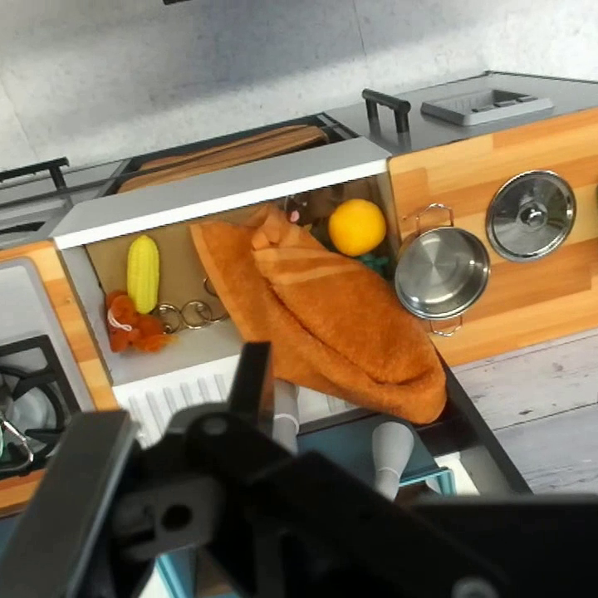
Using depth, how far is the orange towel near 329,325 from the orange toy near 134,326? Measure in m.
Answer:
0.208 metres
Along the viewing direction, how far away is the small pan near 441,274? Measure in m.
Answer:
0.604 metres
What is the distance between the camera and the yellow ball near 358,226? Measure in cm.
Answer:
61.7 centimetres
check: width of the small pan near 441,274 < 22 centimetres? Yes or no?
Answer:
yes
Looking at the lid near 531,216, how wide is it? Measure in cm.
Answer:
9.5 centimetres
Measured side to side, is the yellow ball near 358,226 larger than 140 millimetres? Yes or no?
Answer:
no
